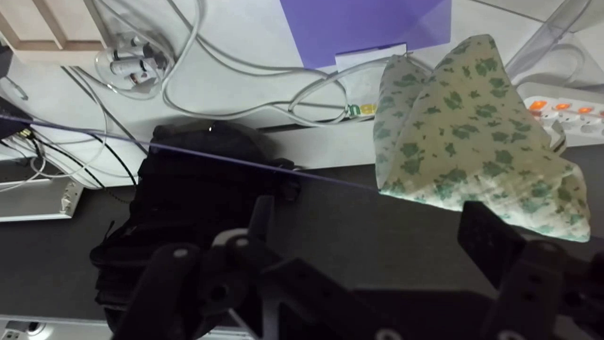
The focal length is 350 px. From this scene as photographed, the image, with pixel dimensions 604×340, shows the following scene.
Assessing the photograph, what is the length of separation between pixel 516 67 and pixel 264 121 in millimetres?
500

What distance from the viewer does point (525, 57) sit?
1.923 feet

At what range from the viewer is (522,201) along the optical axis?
25.5 cm

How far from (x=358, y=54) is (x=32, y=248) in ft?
3.702

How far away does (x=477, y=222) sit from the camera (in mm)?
145

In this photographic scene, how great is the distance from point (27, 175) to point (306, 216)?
2.990 feet

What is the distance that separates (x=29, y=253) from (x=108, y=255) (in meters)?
0.596

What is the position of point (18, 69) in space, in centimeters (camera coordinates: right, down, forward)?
(-60.8, -21.7, 73.7)

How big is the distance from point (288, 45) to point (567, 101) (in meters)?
0.507

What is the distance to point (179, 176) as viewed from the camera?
817mm

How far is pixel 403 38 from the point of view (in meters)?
0.591

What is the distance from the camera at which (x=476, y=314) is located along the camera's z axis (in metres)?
0.087

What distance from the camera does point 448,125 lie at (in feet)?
0.943

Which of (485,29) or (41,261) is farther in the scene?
(41,261)

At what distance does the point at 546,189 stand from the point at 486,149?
0.162 ft

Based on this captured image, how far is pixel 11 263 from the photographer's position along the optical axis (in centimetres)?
105.7

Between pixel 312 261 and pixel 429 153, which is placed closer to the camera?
pixel 429 153

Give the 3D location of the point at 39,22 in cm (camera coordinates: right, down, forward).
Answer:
(-47.9, -27.1, 63.0)

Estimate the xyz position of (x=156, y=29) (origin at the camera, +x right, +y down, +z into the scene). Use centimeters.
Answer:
(-26.5, -25.7, 62.4)

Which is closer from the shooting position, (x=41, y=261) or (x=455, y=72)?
(x=455, y=72)

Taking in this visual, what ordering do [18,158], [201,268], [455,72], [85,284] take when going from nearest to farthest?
[201,268], [455,72], [85,284], [18,158]

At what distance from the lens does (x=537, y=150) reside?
0.885 feet

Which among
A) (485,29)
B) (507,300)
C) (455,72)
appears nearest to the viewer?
(507,300)
